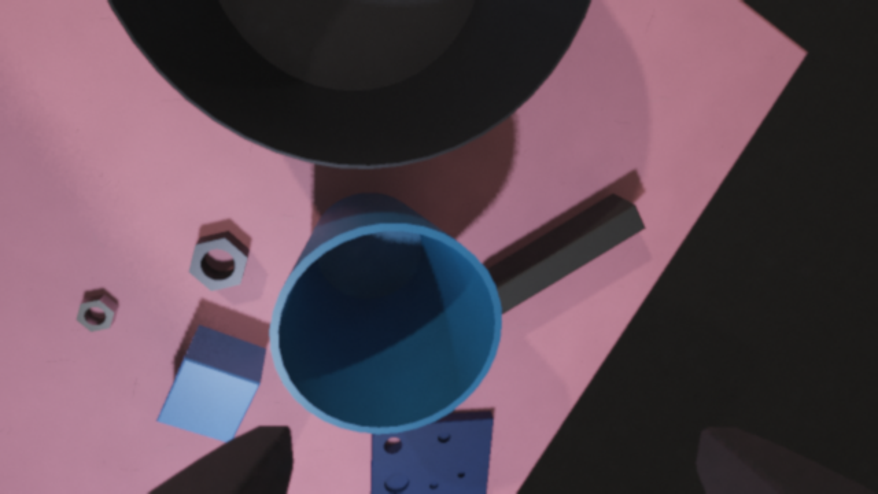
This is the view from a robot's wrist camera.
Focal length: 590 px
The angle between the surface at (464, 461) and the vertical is 90 deg.
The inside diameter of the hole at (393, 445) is 1.2 cm.
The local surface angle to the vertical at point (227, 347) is 0 deg.
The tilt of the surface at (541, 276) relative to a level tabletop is 0 deg.
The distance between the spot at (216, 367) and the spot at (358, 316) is 7.4 cm.
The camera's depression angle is 68 deg.
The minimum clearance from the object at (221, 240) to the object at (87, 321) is 4.5 cm.
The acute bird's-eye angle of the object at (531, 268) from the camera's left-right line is 29 deg.
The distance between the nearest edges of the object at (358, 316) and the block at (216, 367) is 4.5 cm.
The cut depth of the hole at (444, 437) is 0.4 cm.
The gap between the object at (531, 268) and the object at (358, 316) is 2.6 cm.
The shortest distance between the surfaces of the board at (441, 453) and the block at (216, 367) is 7.5 cm.
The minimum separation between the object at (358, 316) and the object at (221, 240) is 2.9 cm.
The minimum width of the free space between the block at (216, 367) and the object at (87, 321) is 3.9 cm.
